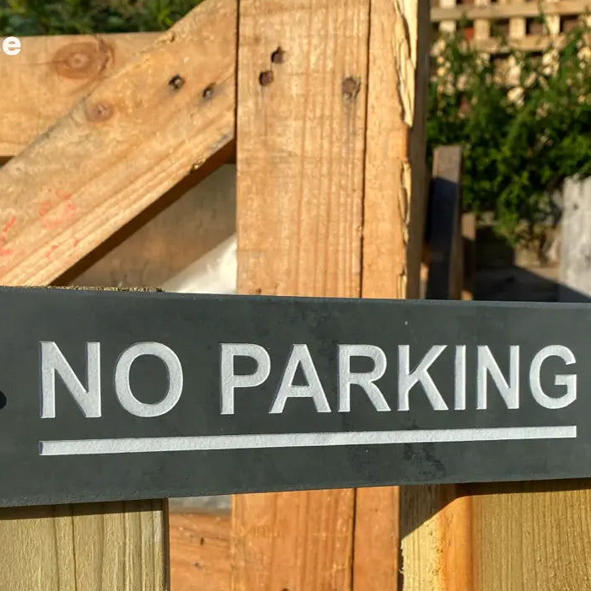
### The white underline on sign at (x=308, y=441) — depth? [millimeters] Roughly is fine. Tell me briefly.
About 641mm from the camera.

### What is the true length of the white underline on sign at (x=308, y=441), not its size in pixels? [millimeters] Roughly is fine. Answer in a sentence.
It measures roughly 215mm.

